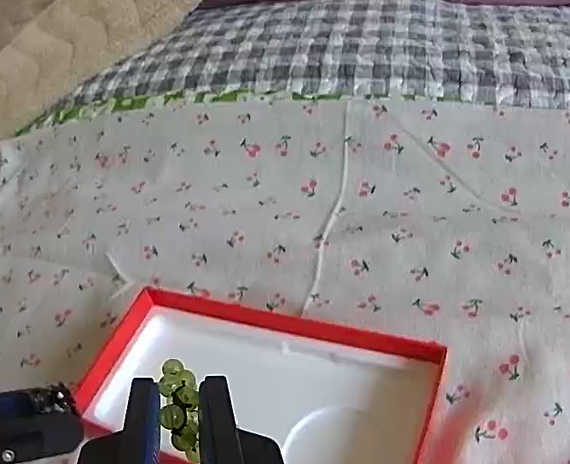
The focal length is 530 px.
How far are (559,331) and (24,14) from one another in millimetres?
820

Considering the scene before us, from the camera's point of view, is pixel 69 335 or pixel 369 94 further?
pixel 369 94

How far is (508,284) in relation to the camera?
30.9 centimetres

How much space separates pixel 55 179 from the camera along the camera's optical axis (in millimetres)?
504

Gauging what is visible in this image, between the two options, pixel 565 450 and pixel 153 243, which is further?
pixel 153 243

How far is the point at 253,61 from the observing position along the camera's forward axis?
49.0 centimetres

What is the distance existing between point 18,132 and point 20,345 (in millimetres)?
312

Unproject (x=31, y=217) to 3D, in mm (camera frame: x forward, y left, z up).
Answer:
(466, 243, 16)

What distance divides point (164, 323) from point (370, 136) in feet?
0.715

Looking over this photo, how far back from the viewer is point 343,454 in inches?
9.14

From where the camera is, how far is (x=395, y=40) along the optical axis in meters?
0.471

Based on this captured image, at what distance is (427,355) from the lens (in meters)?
0.246

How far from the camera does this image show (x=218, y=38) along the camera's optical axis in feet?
1.803

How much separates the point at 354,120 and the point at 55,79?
14.72 inches

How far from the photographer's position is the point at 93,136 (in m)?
0.500

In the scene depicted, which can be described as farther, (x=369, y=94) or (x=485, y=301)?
(x=369, y=94)

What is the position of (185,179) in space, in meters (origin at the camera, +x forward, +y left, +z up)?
(0.450, 0.085, 0.046)
